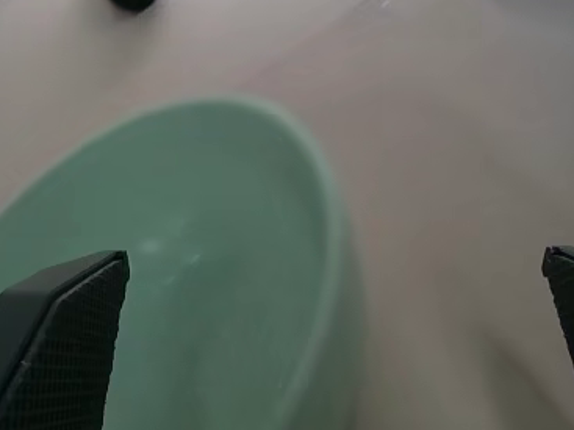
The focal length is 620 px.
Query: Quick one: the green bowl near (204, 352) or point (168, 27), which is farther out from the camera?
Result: point (168, 27)
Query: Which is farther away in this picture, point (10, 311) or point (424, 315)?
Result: point (424, 315)
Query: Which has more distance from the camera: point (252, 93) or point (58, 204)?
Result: point (252, 93)
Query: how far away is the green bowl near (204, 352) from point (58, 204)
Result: approx. 6.5 cm
